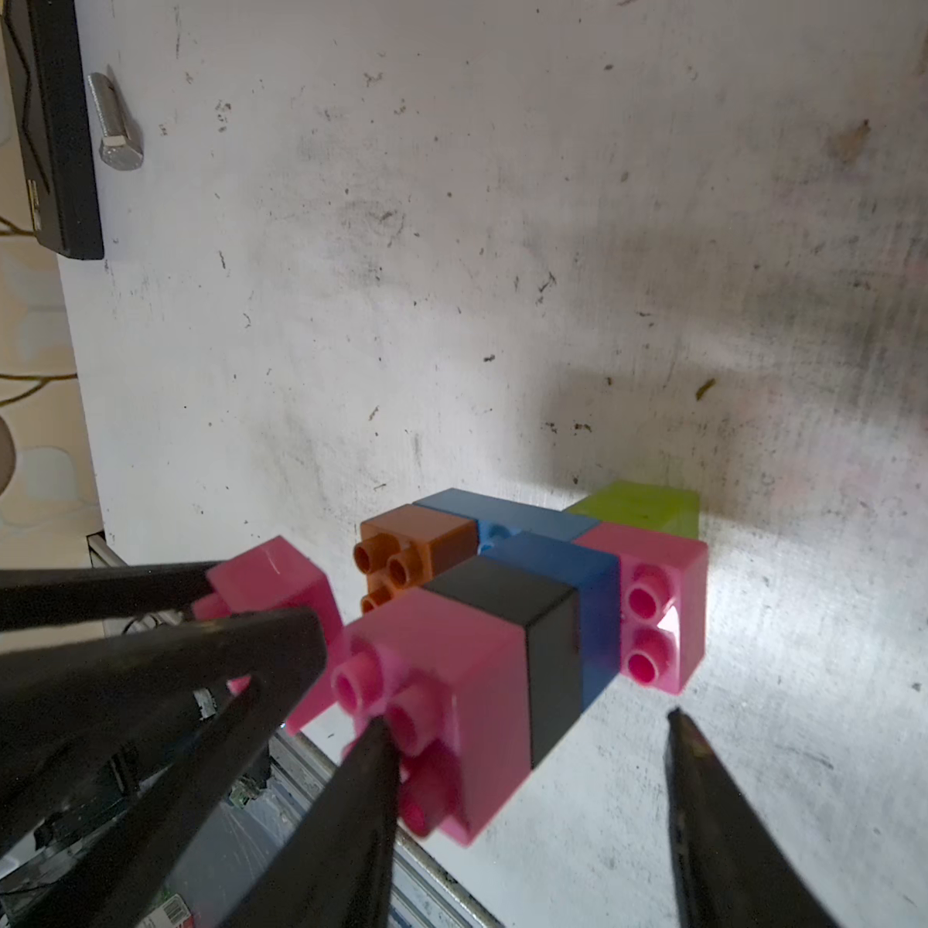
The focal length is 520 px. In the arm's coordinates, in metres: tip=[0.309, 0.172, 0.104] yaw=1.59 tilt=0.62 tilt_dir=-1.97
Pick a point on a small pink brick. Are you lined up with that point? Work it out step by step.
Small pink brick: pixel (267, 578)
Spot straight below the gripper: (642, 625)
Gap right in the image: about -0.085 m
Gap up in the image: about 0.010 m
Image right, in the arm's axes = (cos(yaw), sin(yaw)) = (cos(1.59), sin(1.59)) = (-0.019, 1.000)
Image up, in the arm's axes = (-sin(yaw), cos(yaw)) = (-1.000, -0.019)
Move = gap right * image right + gap up * image up = -0.085 * (-0.019, 1.000) + 0.010 * (-1.000, -0.019) = (-0.008, -0.085) m
Target = tip + move = (0.309, 0.172) + (-0.008, -0.085) = (0.301, 0.087) m
Length of the move = sqrt((-0.008)^2 + (-0.085)^2) = 0.085 m
Lined up (within 0.02 m)? 0.085 >= 0.02, so no
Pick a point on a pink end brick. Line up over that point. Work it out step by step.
Pink end brick: pixel (664, 562)
Spot straight below the gripper: (642, 625)
Gap right in the image: about 0.003 m
Gap up in the image: about 0.016 m
Image right, in the arm's axes = (cos(yaw), sin(yaw)) = (cos(1.59), sin(1.59)) = (-0.019, 1.000)
Image up, in the arm's axes = (-sin(yaw), cos(yaw)) = (-1.000, -0.019)
Move = gap right * image right + gap up * image up = 0.003 * (-0.019, 1.000) + 0.016 * (-1.000, -0.019) = (-0.016, 0.003) m
Target = tip + move = (0.309, 0.172) + (-0.016, 0.003) = (0.293, 0.175) m
Length of the move = sqrt((-0.016)^2 + 0.003^2) = 0.016 m
Lined up already (within 0.02 m)? 0.016 < 0.02, so yes
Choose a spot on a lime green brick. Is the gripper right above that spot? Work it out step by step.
Lime green brick: pixel (628, 504)
Spot straight below the gripper: (642, 625)
Gap right in the image: about -0.022 m
Gap up in the image: about 0.016 m
Image right, in the arm's axes = (cos(yaw), sin(yaw)) = (cos(1.59), sin(1.59)) = (-0.019, 1.000)
Image up, in the arm's axes = (-sin(yaw), cos(yaw)) = (-1.000, -0.019)
Move = gap right * image right + gap up * image up = -0.022 * (-0.019, 1.000) + 0.016 * (-1.000, -0.019) = (-0.016, -0.022) m
Target = tip + move = (0.309, 0.172) + (-0.016, -0.022) = (0.293, 0.150) m
Length of the move = sqrt((-0.016)^2 + (-0.022)^2) = 0.027 m
Lined up (within 0.02 m)? 0.027 >= 0.02, so no
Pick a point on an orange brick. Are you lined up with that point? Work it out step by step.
Orange brick: pixel (417, 543)
Spot straight below the gripper: (642, 625)
Gap right in the image: about -0.065 m
Gap up in the image: about 0.012 m
Image right, in the arm's axes = (cos(yaw), sin(yaw)) = (cos(1.59), sin(1.59)) = (-0.019, 1.000)
Image up, in the arm's axes = (-sin(yaw), cos(yaw)) = (-1.000, -0.019)
Move = gap right * image right + gap up * image up = -0.065 * (-0.019, 1.000) + 0.012 * (-1.000, -0.019) = (-0.011, -0.065) m
Target = tip + move = (0.309, 0.172) + (-0.011, -0.065) = (0.298, 0.107) m
Length of the move = sqrt((-0.011)^2 + (-0.065)^2) = 0.066 m
Lined up (within 0.02 m)? 0.066 >= 0.02, so no
